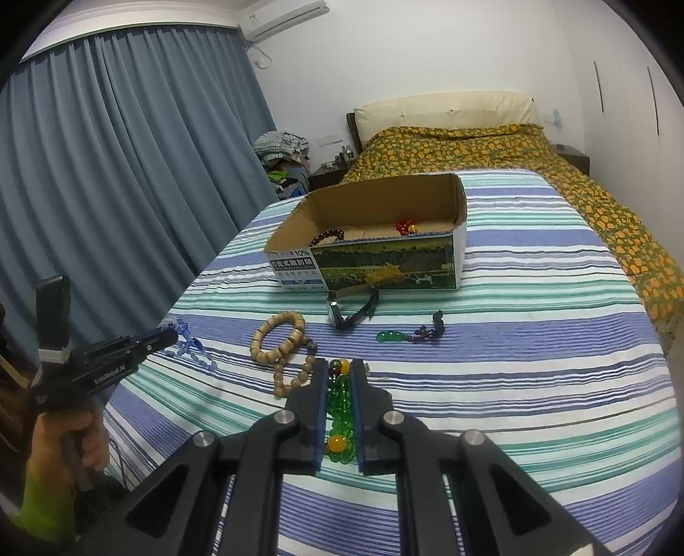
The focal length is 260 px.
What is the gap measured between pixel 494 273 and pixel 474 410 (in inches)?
7.57

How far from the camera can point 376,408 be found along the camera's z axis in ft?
0.27

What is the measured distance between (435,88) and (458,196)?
2.13m

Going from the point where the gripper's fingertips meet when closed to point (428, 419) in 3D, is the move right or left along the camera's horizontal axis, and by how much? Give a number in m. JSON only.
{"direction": "right", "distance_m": 0.081}

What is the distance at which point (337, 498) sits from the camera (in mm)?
174

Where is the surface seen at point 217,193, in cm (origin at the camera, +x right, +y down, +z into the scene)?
(-83.7, -71.3, 160.6)

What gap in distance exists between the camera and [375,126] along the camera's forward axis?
191.0 cm

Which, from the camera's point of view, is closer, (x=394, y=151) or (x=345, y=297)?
(x=345, y=297)

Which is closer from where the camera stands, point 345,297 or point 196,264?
point 345,297

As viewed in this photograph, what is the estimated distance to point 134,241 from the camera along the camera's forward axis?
1.07m

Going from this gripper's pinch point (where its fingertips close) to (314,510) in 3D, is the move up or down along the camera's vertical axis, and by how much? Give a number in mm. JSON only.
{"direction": "down", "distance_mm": 146}

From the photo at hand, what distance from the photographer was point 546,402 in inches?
6.56

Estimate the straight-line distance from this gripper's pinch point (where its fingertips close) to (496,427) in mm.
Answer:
162

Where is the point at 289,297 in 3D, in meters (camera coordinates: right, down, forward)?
(-0.076, 0.003, 0.414)

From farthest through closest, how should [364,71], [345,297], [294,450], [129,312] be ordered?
[364,71], [129,312], [345,297], [294,450]

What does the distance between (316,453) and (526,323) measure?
0.28m

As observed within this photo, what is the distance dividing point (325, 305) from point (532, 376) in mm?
279

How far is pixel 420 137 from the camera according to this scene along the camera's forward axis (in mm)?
1746

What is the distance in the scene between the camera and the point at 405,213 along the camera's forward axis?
0.46 metres

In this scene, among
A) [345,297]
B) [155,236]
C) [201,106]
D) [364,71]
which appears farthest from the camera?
[364,71]

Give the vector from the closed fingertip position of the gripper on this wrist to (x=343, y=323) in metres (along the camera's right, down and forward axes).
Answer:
(0.006, -0.003, 0.183)

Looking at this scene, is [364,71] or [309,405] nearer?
[309,405]

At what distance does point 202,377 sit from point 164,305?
48.49 inches

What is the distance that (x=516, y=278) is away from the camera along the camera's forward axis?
0.28m

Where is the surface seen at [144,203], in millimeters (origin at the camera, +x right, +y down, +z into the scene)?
(-1049, -503, 1081)

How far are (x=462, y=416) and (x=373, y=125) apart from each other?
91.98 inches

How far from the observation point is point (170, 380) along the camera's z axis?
0.34 meters
